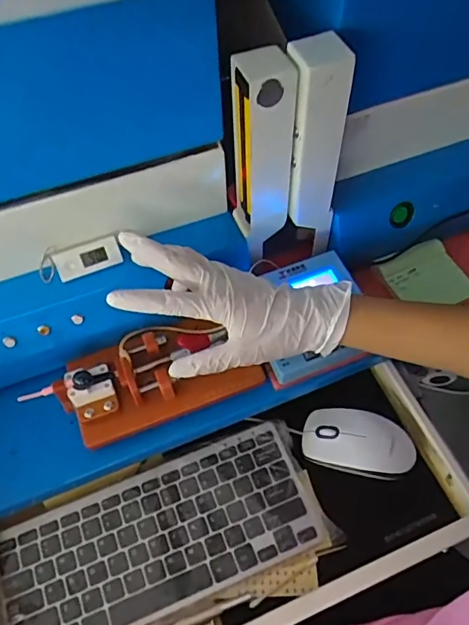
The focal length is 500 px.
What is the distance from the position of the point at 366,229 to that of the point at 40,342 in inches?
12.61

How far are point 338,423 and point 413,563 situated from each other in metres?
0.131

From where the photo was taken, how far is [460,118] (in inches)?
19.01

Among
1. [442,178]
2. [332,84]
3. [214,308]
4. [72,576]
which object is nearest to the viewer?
[332,84]

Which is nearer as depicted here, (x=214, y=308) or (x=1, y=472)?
(x=214, y=308)

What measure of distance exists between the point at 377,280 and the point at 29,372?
34.6 centimetres

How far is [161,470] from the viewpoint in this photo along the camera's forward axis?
477 millimetres

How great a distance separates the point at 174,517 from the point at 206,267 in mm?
233

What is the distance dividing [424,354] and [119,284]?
26.6cm

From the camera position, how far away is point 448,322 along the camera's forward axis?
16.03 inches

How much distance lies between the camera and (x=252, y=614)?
16.83 inches

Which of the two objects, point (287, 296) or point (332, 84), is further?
point (287, 296)

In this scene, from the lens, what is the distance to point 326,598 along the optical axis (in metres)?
0.401

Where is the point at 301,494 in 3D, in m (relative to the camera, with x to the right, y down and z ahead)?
(0.063, 0.171, 0.470)

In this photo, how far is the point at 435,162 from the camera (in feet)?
1.660

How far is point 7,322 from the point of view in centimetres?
42.2

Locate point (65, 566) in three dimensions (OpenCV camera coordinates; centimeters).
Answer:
(-14.9, 22.4, 44.2)

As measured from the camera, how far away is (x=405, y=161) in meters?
0.499

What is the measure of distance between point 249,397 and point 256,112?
24.6 centimetres

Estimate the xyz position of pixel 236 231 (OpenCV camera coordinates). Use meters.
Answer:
(0.002, -0.077, 0.473)

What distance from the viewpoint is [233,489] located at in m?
0.470

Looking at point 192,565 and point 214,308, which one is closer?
point 214,308

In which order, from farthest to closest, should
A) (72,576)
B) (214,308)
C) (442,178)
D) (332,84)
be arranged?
1. (442,178)
2. (72,576)
3. (214,308)
4. (332,84)
